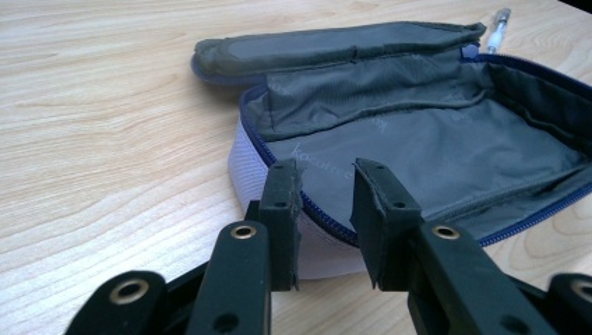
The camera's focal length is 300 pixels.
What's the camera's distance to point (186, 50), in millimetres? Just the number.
252

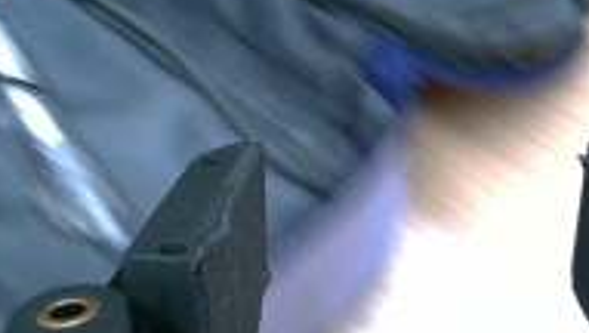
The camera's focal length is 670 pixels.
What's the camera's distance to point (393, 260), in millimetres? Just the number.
174

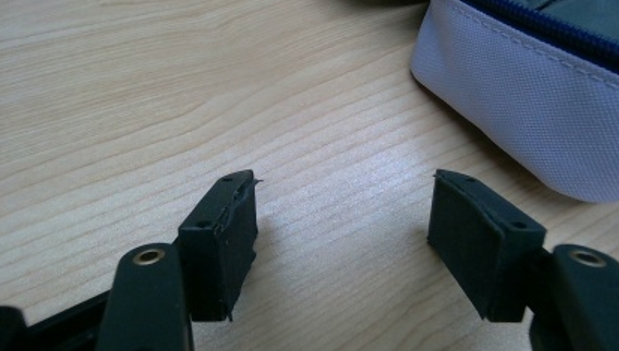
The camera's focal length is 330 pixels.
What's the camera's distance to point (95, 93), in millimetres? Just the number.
145

